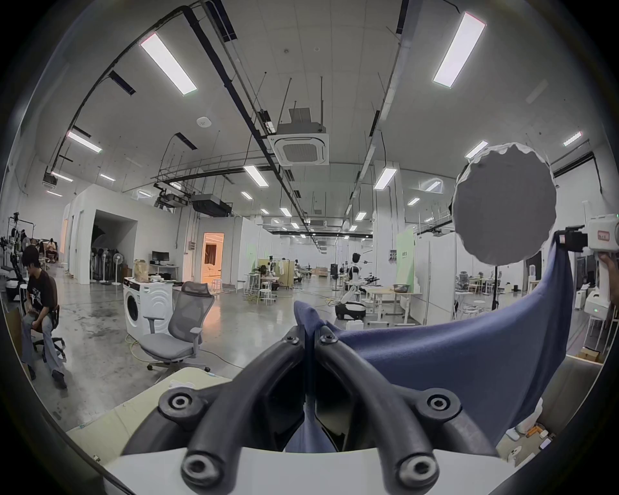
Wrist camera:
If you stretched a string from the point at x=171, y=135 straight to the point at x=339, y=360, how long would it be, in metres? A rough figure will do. About 7.5 meters, straight-line.
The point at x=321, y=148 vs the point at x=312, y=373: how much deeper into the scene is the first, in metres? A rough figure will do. I'd say 2.8 meters.
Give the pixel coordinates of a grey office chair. x=181, y=332
